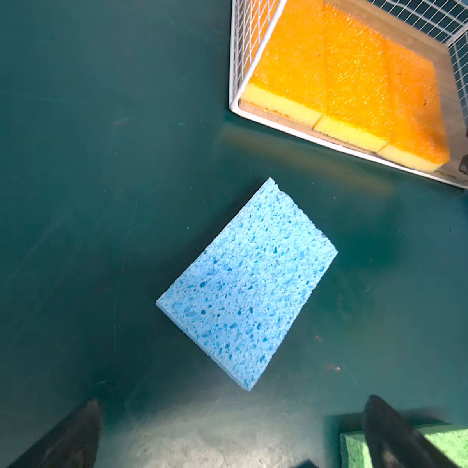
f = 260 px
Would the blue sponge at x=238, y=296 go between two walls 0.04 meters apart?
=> No
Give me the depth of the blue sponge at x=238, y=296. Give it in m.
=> Around 0.167 meters.
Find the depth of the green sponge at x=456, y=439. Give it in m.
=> I'd say 0.196 meters.
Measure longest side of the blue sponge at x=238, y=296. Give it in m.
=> I make the blue sponge at x=238, y=296 about 0.117 meters.
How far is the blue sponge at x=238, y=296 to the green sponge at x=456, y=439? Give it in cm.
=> I'd say 19.7 centimeters.
